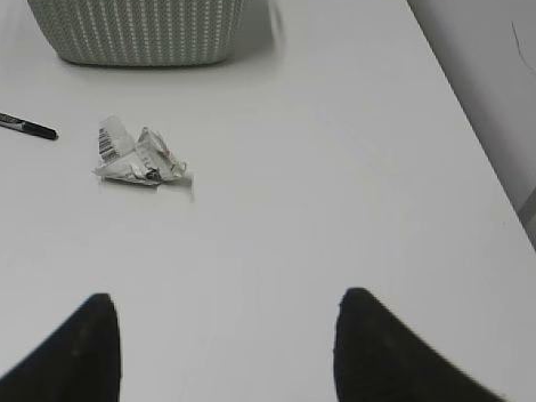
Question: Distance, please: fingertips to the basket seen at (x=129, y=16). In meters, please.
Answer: approx 0.406 metres

